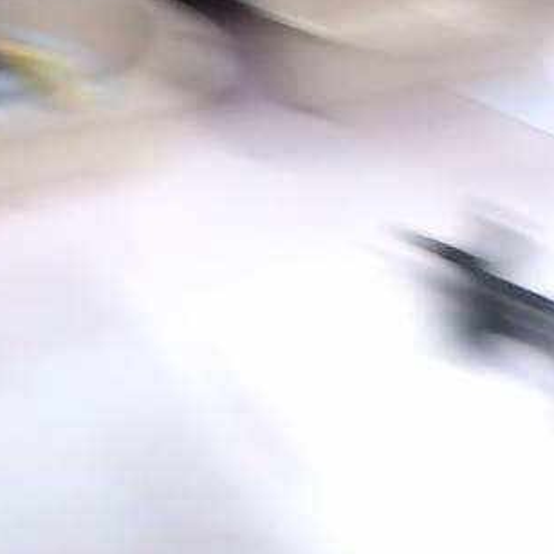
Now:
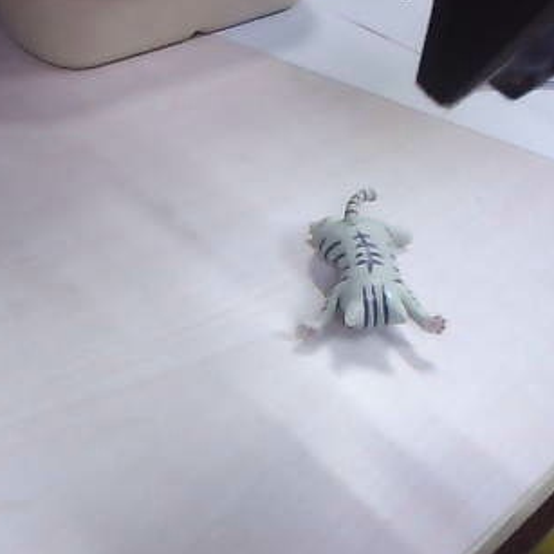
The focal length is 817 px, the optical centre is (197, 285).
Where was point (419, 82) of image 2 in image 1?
moved
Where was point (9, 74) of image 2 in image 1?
[257, 114]
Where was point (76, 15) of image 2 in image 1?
[335, 64]
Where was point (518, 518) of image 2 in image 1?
out of view
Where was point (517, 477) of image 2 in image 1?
out of view
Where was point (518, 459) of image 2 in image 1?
out of view
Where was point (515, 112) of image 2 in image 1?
out of view
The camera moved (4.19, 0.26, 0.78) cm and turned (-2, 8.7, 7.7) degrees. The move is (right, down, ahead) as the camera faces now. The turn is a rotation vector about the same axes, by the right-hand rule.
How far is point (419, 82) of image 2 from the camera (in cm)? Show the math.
Match in image 1: it moved, so can't triangulate
Depth by eye: about 19.3 cm
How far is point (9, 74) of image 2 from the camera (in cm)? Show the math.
Match in image 1: (257, 114)
Lens distortion: small
Without the rotation = (257, 114) rotated by (2, -8.7, -7.7) degrees = (107, 85)
Shift in x = 107 - 9 = 98 px
Pixels from centre = 107 - 197 = -90 px
Depth = (focal length * move right - pixels from centre * move ahead) / shift = (817 * 4.19 - (-90) * 0.78) / 98 = (3423.23 - (-70.2)) / 98 = 3493.43 / 98 = 35.6 cm
